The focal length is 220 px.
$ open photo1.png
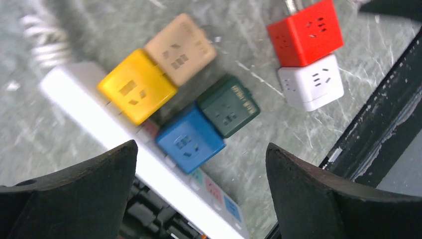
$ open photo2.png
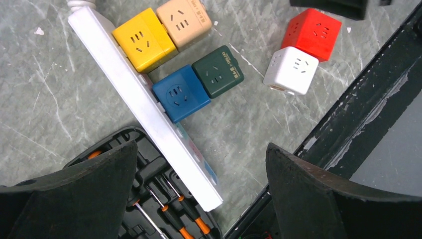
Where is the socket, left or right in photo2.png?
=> right
